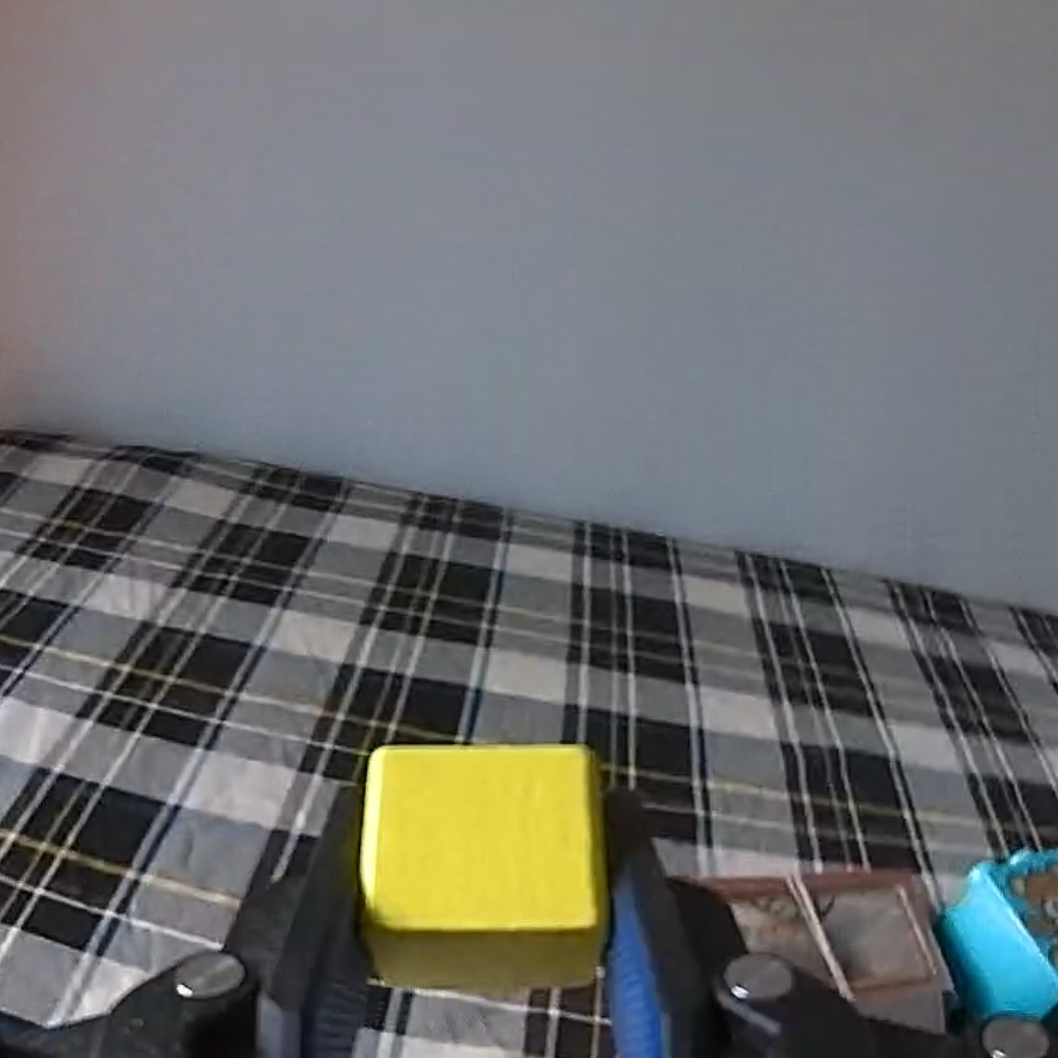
**Question:** Edge to edge, how wide is the yellow block?
**Answer:** ~29 mm

**Question:** In terms of depth, which comes first from the camera: the plaid bedcover at (x=4, y=757) or the yellow block?
**Answer:** The yellow block

